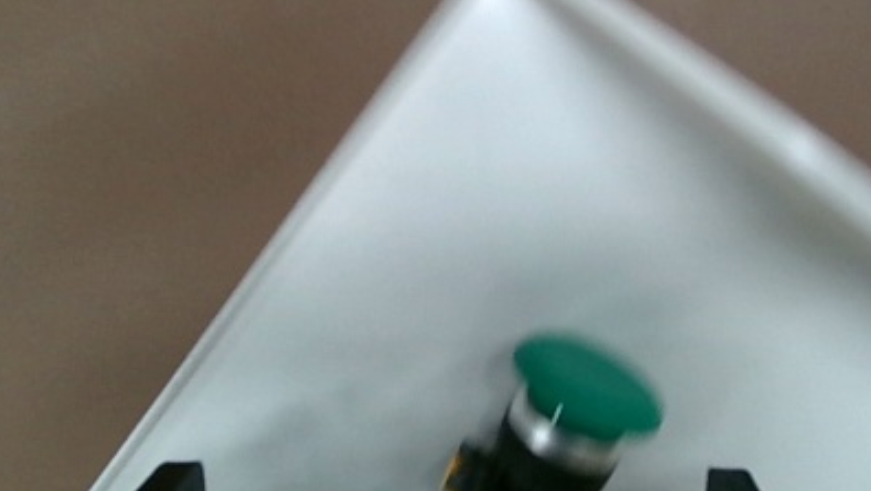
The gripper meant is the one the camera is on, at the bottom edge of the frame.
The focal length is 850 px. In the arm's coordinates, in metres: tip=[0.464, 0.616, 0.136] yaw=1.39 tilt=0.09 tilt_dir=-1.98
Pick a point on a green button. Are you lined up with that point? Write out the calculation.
Green button: at (586, 390)
Where the gripper would land: (515, 325)
Offset right in the image ≈ 0.024 m
Offset up in the image ≈ -0.012 m
Image right, in the arm's axes = (cos(yaw), sin(yaw)) = (cos(1.39), sin(1.39)) = (0.180, 0.984)
Image up, in the arm's axes = (-sin(yaw), cos(yaw)) = (-0.984, 0.180)
Move = offset right × image right + offset up × image up = 0.024 × (0.180, 0.984) + (-0.012) × (-0.984, 0.180) = (0.016, 0.021) m
Target = tip + move = (0.464, 0.616) + (0.016, 0.021) = (0.480, 0.637) m
Length of the move = √(0.016² + 0.021²) = 0.026 m
Lined up (within 0.02 m)? 0.026 ≥ 0.02, so no
